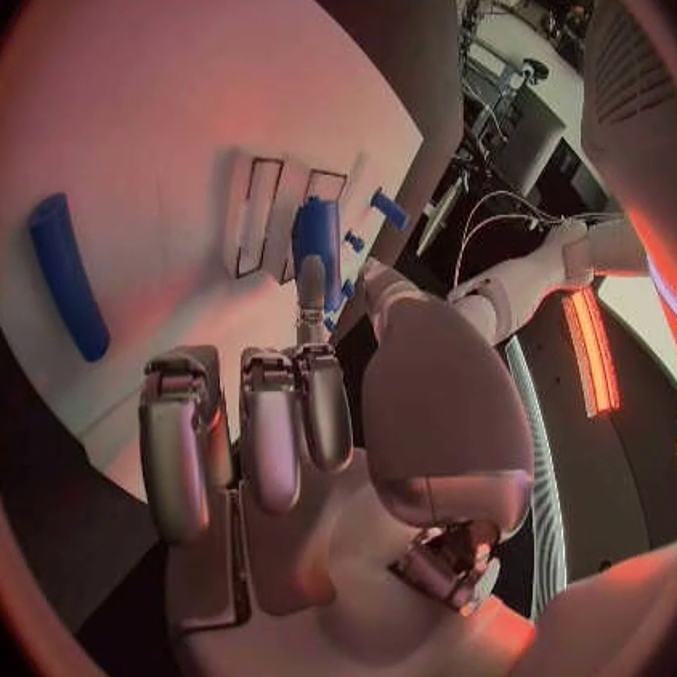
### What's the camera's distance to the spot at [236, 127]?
7.2 cm.

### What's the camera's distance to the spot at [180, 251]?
8.5 cm.

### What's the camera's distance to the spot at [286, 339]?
26.0 cm.

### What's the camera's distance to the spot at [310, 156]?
11.9 cm.

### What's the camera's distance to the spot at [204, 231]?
9.2 cm.

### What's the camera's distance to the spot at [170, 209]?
7.0 cm.

